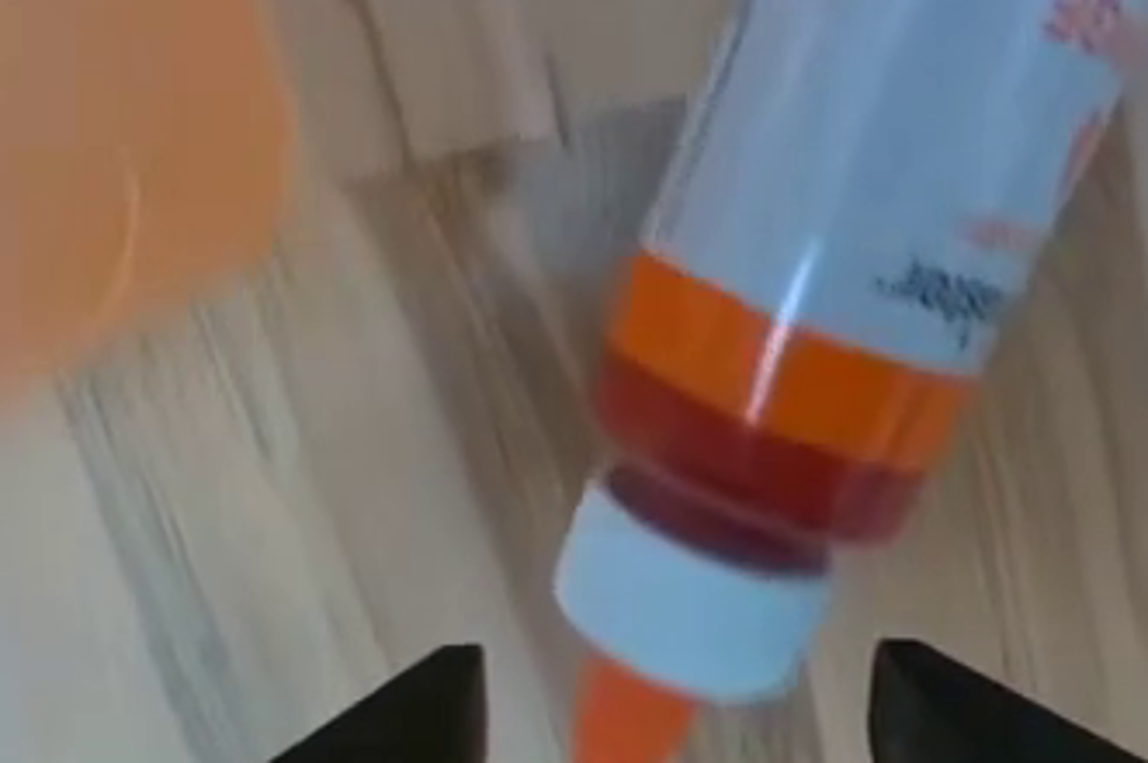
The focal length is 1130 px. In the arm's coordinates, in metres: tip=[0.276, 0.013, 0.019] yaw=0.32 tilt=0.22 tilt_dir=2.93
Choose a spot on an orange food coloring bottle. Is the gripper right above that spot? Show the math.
Orange food coloring bottle: pixel (906, 199)
Going straight down, the gripper lands at: (712, 605)
Error right in the picture ≈ 0.017 m
Error up in the picture ≈ 0.047 m
Picture right, in the arm's axes = (cos(yaw), sin(yaw)) = (cos(0.32), sin(0.32)) = (0.949, 0.315)
Picture up, in the arm's axes = (-sin(yaw), cos(yaw)) = (-0.315, 0.949)
Move = error right × picture right + error up × picture up = 0.017 × (0.949, 0.315) + 0.047 × (-0.315, 0.949) = (0.001, 0.050) m
Target = tip + move = (0.276, 0.013) + (0.001, 0.050) = (0.277, 0.063) m
Length of the move = √(0.001² + 0.050²) = 0.050 m
Lined up (within 0.02 m)? 0.050 ≥ 0.02, so no
